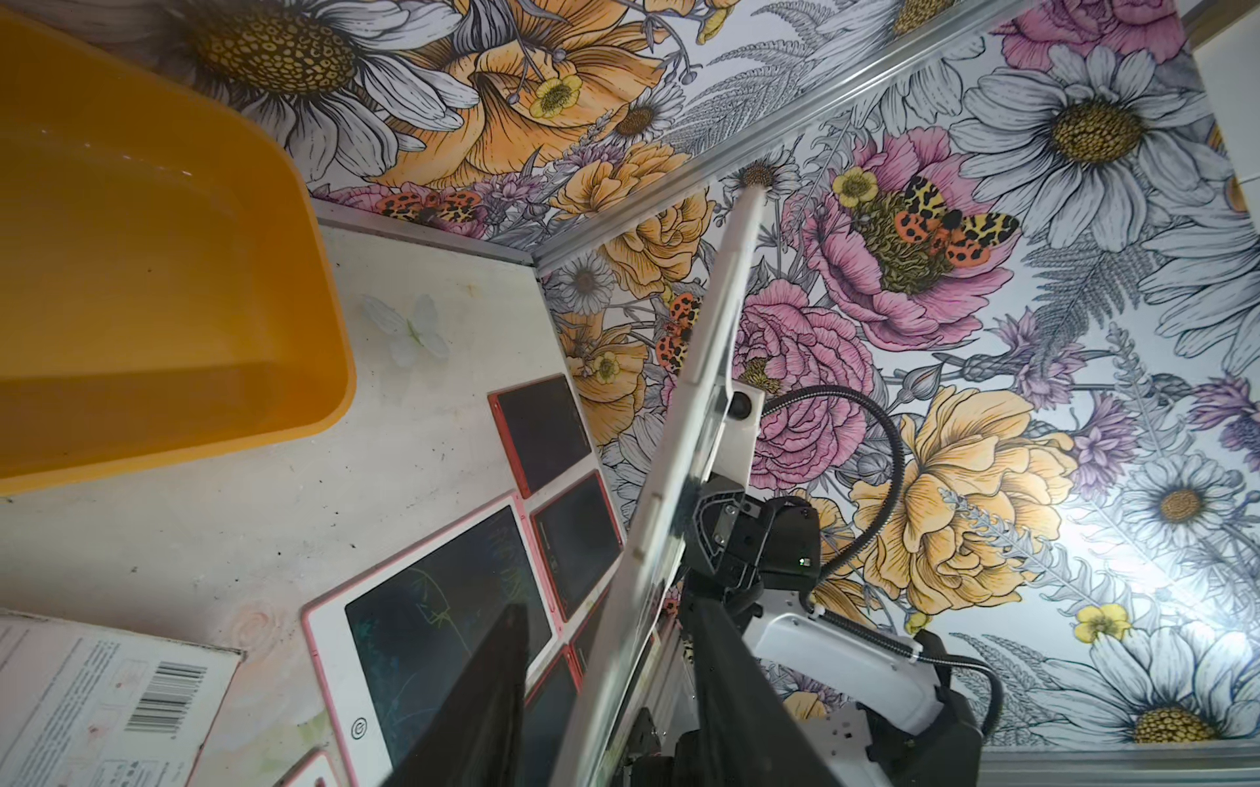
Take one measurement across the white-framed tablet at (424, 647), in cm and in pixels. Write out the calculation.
True span ≈ 27.6 cm
Edges: (326, 703), (546, 580)
Span in pixels = √((546 - 326)² + (703 - 580)²) = 252 px
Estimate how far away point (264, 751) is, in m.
0.297
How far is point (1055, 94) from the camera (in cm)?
60.7
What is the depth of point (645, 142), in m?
0.656
